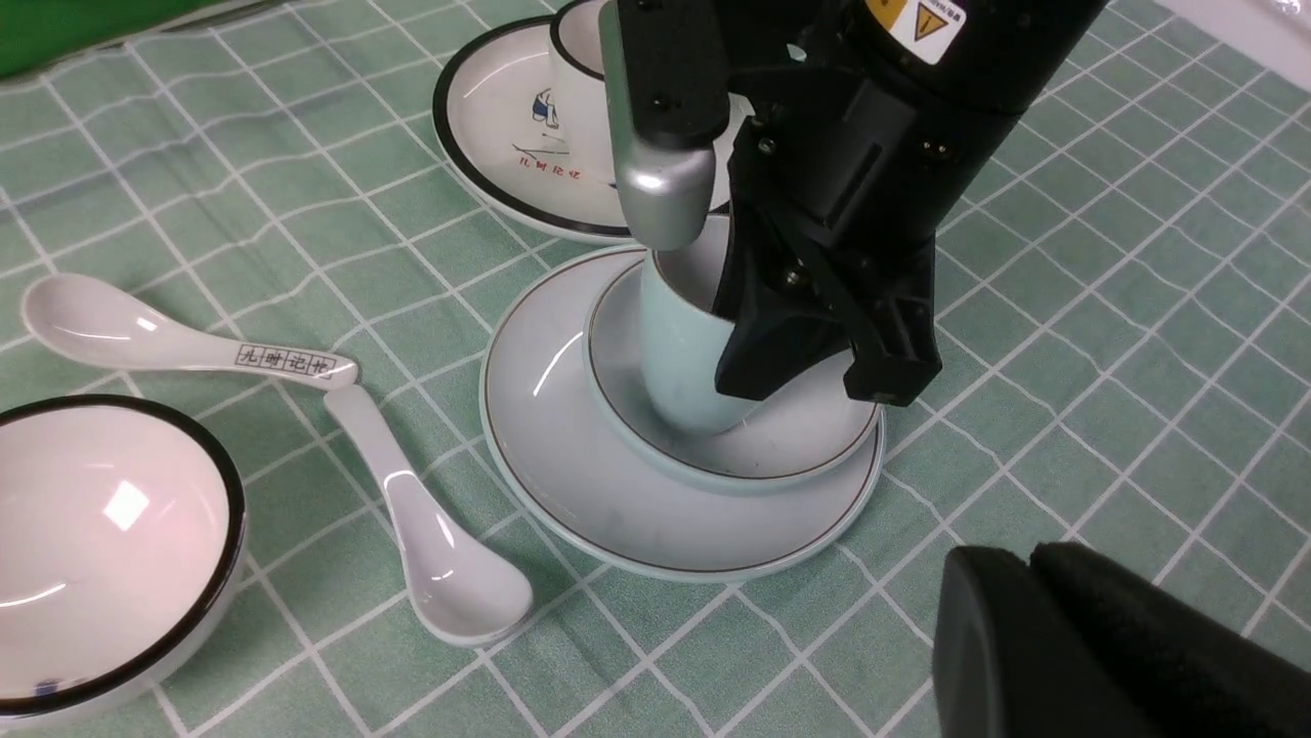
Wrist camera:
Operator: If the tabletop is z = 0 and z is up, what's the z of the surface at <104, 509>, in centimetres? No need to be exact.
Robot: 2
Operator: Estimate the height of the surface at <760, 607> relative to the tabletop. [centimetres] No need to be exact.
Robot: 0
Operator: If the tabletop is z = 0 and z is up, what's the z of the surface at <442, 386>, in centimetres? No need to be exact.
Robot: 0
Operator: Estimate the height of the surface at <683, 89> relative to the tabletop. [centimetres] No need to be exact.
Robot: 21
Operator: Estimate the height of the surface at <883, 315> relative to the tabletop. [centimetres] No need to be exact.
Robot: 16
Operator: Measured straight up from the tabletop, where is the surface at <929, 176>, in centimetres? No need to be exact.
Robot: 19
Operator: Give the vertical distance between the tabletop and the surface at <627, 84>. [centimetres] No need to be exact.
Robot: 20
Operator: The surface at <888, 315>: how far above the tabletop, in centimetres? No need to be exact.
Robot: 16
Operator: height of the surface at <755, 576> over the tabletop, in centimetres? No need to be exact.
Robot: 2
